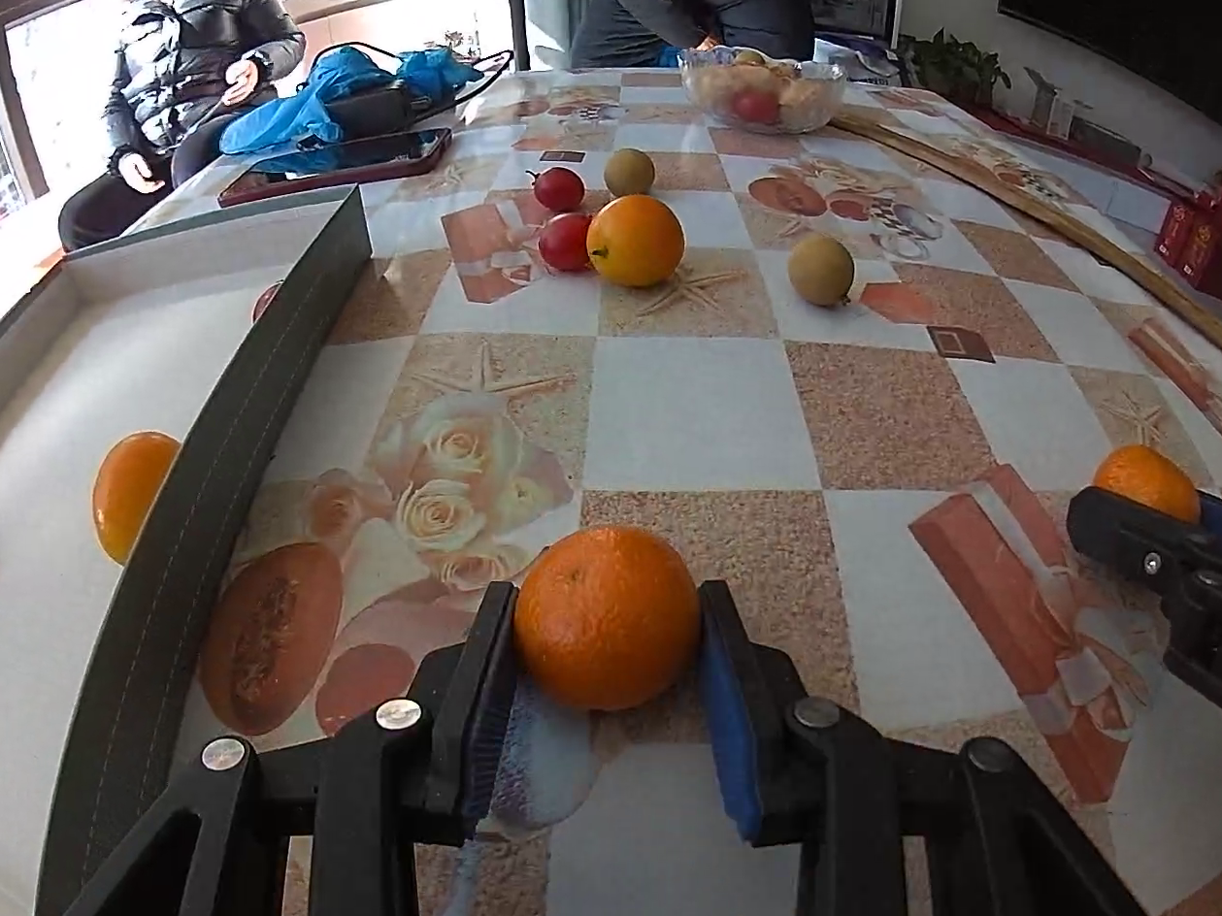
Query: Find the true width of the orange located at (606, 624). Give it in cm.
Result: 3.3 cm.
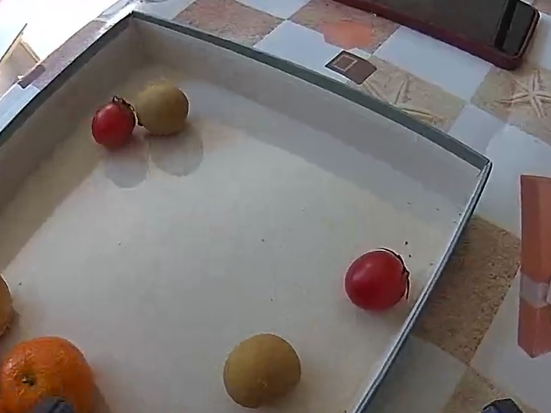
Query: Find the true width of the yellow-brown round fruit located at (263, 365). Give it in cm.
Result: 2.8 cm.
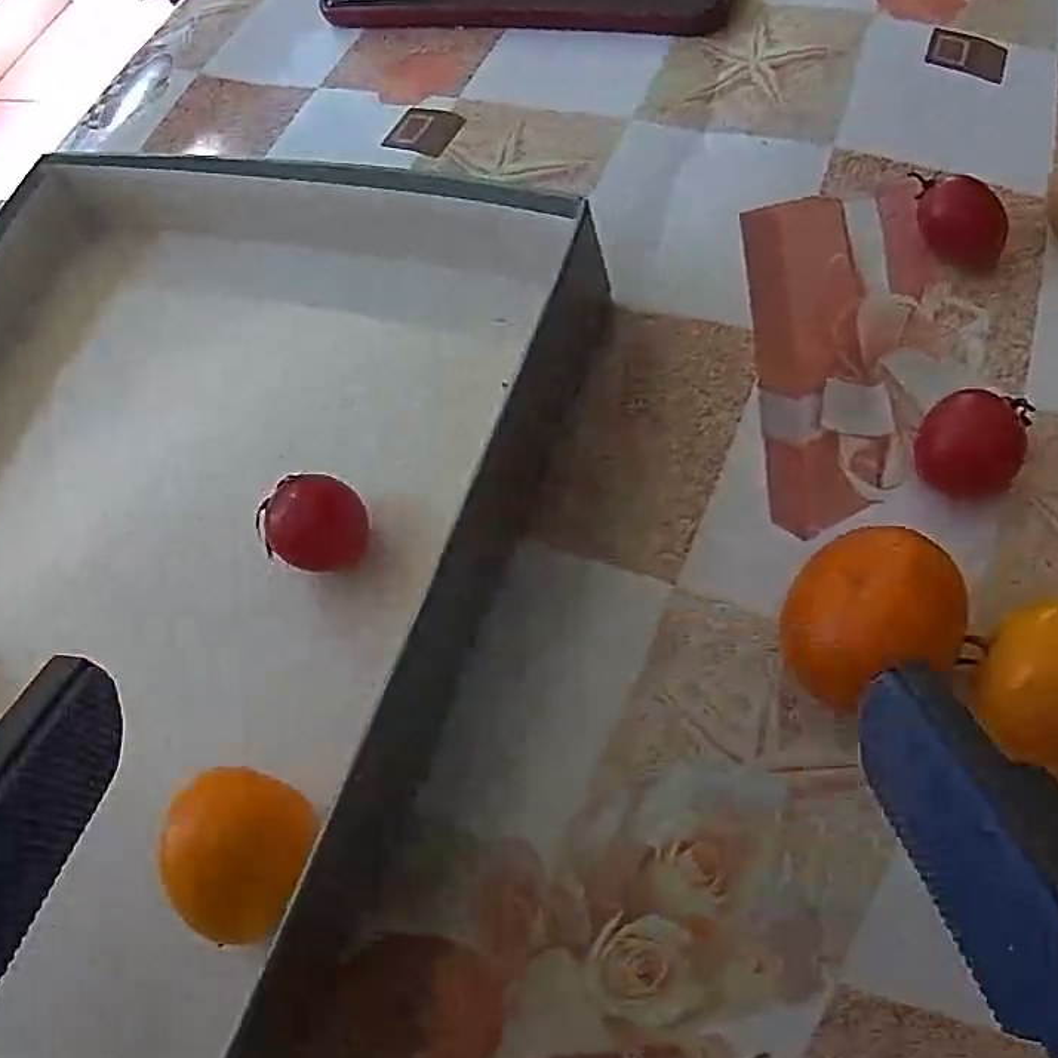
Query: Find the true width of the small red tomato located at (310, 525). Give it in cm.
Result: 2.5 cm.
